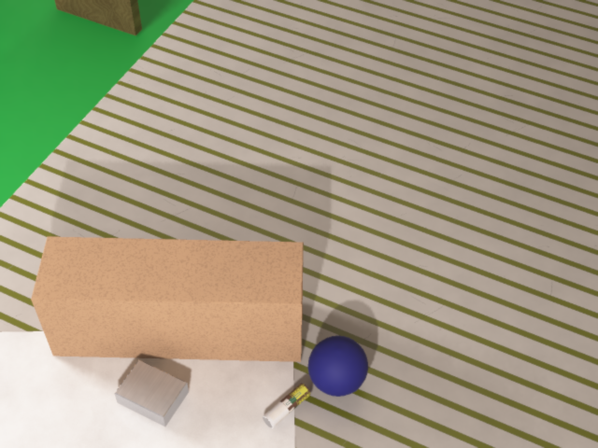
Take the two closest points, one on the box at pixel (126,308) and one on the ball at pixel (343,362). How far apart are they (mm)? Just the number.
12

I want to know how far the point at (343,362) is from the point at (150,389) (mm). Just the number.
182

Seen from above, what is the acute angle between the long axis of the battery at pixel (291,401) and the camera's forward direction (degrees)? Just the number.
45

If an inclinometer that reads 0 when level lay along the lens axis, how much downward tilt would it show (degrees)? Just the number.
50

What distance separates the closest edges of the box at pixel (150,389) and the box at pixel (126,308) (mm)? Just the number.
13

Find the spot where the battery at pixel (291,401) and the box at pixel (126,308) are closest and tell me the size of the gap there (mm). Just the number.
29

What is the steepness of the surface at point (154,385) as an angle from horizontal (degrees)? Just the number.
0

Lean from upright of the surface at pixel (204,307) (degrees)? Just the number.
1

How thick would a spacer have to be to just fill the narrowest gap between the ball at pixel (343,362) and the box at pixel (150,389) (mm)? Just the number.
114

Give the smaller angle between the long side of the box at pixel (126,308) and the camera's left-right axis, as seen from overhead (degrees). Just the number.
1

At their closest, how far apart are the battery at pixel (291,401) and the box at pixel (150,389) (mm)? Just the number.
77

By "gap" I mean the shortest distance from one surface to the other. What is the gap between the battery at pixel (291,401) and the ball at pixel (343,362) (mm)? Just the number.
7

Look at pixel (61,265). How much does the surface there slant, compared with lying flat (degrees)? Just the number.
0

